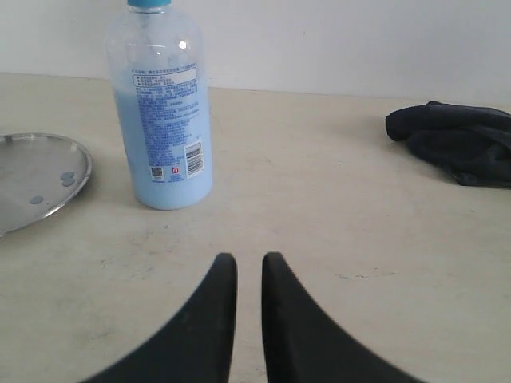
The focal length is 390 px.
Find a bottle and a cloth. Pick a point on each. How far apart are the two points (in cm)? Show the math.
Bottle: pixel (164, 120), depth ≈ 35.2 cm
Cloth: pixel (459, 140), depth ≈ 46.9 cm
Gap in the image plane ≈ 32.3 cm
Depth gap = 46.9 - 35.2 = 11.7 cm
Distance = √(gap in the image plane² + depth gap²) = √(32.3² + 11.7²) = 34.4 cm
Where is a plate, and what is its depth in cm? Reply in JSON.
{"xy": [32, 171], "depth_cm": 47.0}
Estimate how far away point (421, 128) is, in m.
0.501
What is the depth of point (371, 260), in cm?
35.8
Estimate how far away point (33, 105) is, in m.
0.624
